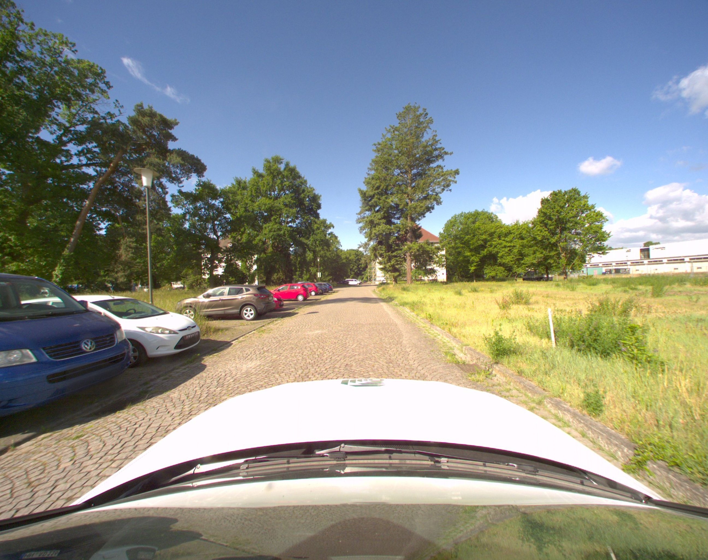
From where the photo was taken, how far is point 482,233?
4644 centimetres

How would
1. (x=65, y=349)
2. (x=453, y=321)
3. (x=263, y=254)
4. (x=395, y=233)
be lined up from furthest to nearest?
(x=263, y=254), (x=395, y=233), (x=453, y=321), (x=65, y=349)

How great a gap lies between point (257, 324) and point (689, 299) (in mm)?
19246

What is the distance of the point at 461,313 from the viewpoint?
10397 mm

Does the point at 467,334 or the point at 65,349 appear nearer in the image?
the point at 65,349

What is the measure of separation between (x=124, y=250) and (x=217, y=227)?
17.3 m

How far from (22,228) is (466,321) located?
35.9 m

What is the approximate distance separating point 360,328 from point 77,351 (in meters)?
6.43

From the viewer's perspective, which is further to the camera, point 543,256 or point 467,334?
point 543,256

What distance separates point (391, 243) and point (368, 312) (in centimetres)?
3182

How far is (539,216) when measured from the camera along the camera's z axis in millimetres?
34711

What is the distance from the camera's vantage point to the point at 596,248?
93.7ft

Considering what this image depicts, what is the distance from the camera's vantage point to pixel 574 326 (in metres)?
4.45

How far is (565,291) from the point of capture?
1930 cm

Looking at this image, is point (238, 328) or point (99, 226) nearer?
point (238, 328)

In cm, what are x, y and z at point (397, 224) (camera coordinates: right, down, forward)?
(611, -835, 4194)

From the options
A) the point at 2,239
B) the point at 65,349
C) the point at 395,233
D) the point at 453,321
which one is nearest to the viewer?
the point at 65,349

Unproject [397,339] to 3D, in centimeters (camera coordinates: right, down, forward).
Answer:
(100, 157, 694)

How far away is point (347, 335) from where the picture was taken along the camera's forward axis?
7565 millimetres

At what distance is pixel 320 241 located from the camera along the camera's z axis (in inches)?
2068

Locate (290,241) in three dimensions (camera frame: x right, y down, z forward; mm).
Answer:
(-12418, -6592, 48234)

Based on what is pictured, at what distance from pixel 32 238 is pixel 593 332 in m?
37.8

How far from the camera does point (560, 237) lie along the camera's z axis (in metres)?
31.6
